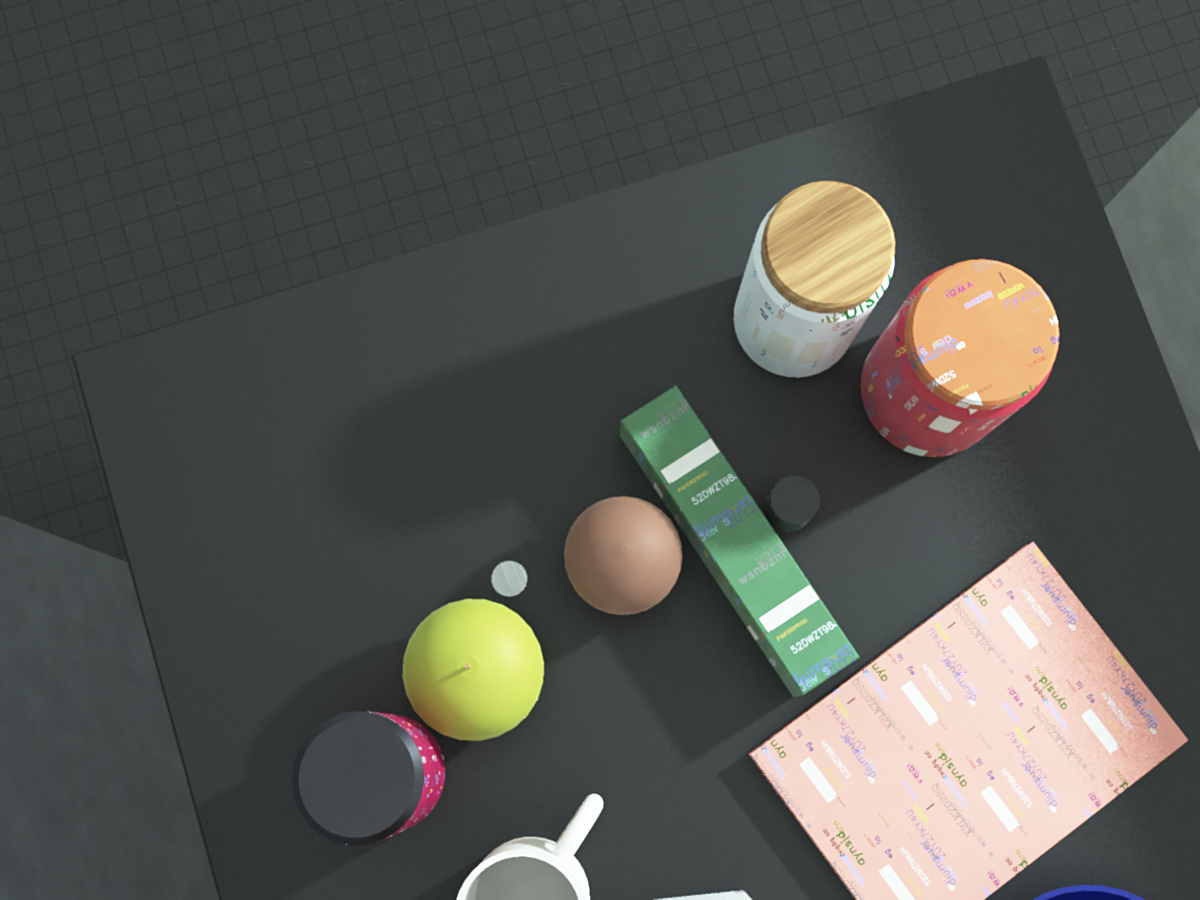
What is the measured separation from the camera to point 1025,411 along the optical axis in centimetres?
96.0

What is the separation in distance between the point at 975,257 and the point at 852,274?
0.192 m

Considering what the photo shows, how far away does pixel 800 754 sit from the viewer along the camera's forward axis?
0.911 meters

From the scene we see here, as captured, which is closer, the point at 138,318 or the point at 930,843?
the point at 930,843

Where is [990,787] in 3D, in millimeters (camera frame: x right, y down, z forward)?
(220, 190, 908)

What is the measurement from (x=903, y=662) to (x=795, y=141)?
32.3 centimetres

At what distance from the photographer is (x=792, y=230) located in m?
0.820

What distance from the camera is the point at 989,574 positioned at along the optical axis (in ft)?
3.091

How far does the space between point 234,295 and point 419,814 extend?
118.9 centimetres

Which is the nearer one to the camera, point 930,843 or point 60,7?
point 930,843

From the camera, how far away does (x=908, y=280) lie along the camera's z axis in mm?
975

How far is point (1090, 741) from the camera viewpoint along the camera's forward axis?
91.2cm

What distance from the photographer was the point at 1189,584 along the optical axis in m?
0.942

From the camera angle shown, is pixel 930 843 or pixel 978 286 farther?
pixel 930 843

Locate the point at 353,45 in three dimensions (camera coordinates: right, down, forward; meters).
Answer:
(-0.302, -0.496, 1.978)

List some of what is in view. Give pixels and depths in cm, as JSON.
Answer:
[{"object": "box", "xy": [736, 543], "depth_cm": 89.9}, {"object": "cylinder", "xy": [791, 503], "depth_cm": 91.4}]

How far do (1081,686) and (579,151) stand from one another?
1.187 meters

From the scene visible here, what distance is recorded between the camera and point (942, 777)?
0.909m
